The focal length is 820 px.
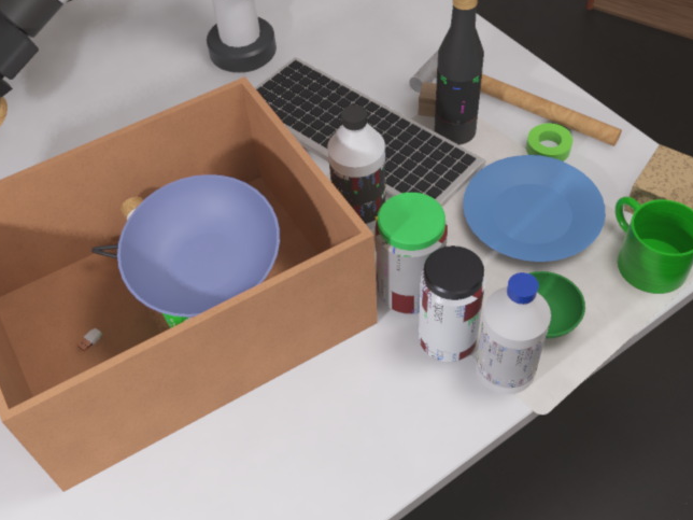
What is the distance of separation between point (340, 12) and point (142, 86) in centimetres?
34.7

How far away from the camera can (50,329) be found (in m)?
1.01

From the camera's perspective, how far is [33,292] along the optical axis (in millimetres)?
1045

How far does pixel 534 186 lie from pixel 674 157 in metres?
0.18

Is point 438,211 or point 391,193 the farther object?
point 391,193

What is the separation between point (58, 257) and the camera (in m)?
1.05

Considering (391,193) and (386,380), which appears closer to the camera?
(386,380)

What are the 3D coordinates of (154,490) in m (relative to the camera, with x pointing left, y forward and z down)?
(0.206, 0.878, 0.248)

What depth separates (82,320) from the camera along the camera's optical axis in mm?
1014

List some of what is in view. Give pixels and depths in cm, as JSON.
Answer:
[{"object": "keyboard", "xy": [405, 138], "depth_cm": 115.6}, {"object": "box", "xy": [683, 183], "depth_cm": 103.5}, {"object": "plate", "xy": [534, 208], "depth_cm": 108.3}]

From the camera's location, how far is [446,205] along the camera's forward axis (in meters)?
1.10

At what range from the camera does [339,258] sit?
855 millimetres

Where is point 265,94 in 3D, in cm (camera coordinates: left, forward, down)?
(12.1, 123.0, -24.6)

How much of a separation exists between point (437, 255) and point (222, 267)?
0.811ft

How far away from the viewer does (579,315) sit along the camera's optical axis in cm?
95.5

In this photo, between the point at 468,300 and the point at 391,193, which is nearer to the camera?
the point at 468,300

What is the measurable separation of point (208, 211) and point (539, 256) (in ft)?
1.34

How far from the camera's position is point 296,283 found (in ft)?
2.77
